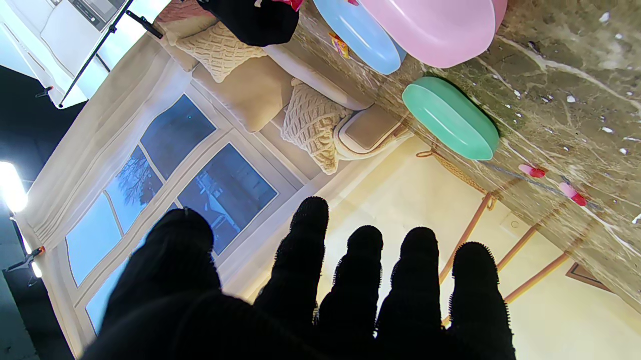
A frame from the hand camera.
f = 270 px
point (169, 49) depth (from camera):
88.3 centimetres
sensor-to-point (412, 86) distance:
32.1 centimetres
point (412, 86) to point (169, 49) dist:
87.3 centimetres
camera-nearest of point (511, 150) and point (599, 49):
point (599, 49)
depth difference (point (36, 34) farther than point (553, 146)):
126.0 centimetres
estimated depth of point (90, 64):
137.5 centimetres
